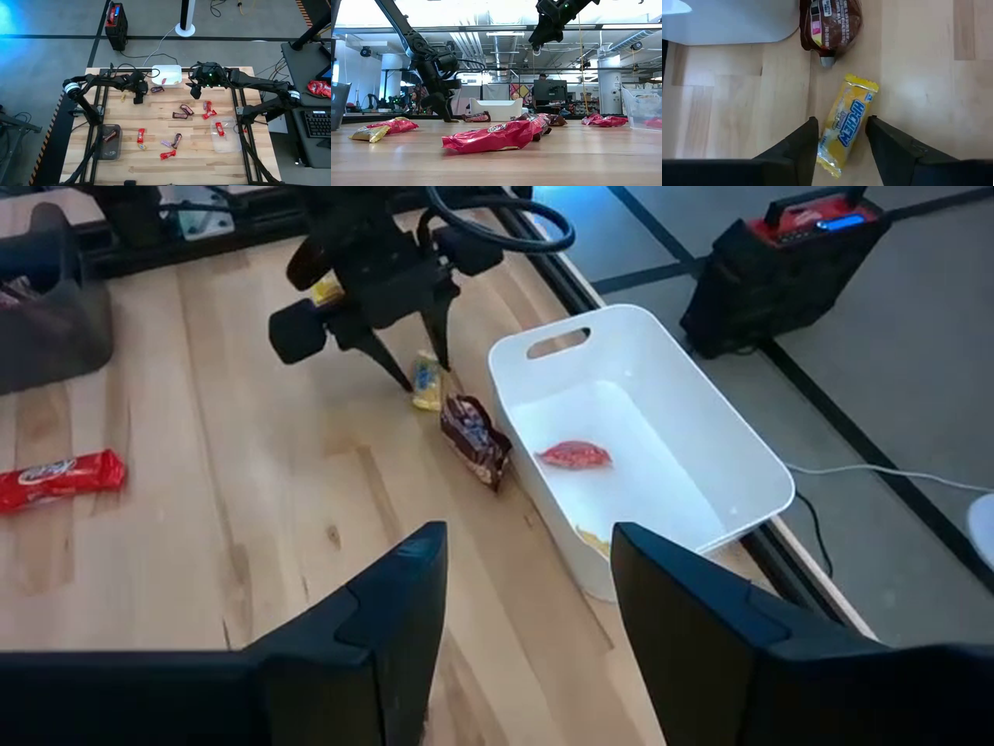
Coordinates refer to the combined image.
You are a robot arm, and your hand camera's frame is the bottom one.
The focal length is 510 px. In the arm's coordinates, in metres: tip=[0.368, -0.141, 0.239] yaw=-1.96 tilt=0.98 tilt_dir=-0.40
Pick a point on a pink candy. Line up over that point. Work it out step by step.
Pink candy: at (575, 453)
Spot straight below the gripper: (507, 728)
Error right in the image ~ 0.055 m
Error up in the image ~ 0.188 m
Image right, in the arm's axes = (cos(yaw), sin(yaw)) = (cos(-1.96), sin(-1.96)) = (-0.379, -0.925)
Image up, in the arm's axes = (-sin(yaw), cos(yaw)) = (0.925, -0.379)
Move = error right * image right + error up * image up = 0.055 * (-0.379, -0.925) + 0.188 * (0.925, -0.379) = (0.153, -0.122) m
Goal = tip + move = (0.368, -0.141) + (0.153, -0.122) = (0.521, -0.263) m
Length of the move = sqrt(0.153**2 + (-0.122)**2) = 0.196 m
Lined up to begin with (within 0.02 m)? 0.196 >= 0.02, so no
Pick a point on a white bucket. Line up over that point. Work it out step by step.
White bucket: at (652, 434)
Spot straight below the gripper: (507, 728)
Error right in the image ~ 0.124 m
Error up in the image ~ 0.219 m
Image right, in the arm's axes = (cos(yaw), sin(yaw)) = (cos(-1.96), sin(-1.96)) = (-0.379, -0.925)
Image up, in the arm's axes = (-sin(yaw), cos(yaw)) = (0.925, -0.379)
Move = error right * image right + error up * image up = 0.124 * (-0.379, -0.925) + 0.219 * (0.925, -0.379) = (0.156, -0.198) m
Goal = tip + move = (0.368, -0.141) + (0.156, -0.198) = (0.524, -0.339) m
Length of the move = sqrt(0.156**2 + (-0.198)**2) = 0.252 m
Lined up to begin with (within 0.02 m)? 0.252 >= 0.02, so no
